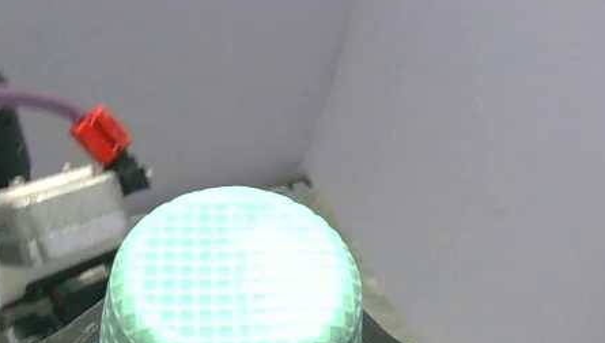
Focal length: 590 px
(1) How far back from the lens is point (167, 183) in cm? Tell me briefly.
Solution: Approximately 80.4 centimetres.
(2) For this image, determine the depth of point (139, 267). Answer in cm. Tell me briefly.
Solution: About 8.0 centimetres.
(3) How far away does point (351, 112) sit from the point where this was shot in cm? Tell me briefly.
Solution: Somewhere near 78.8 centimetres.
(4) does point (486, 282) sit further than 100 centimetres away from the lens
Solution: no
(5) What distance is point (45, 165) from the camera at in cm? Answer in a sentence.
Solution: I'd estimate 68.8 centimetres.
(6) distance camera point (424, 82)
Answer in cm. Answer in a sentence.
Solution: The depth is 65.6 centimetres.
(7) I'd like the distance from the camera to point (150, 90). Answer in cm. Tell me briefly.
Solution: 69.3 centimetres.
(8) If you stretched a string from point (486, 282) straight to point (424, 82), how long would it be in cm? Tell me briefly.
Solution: Just about 22.0 centimetres.
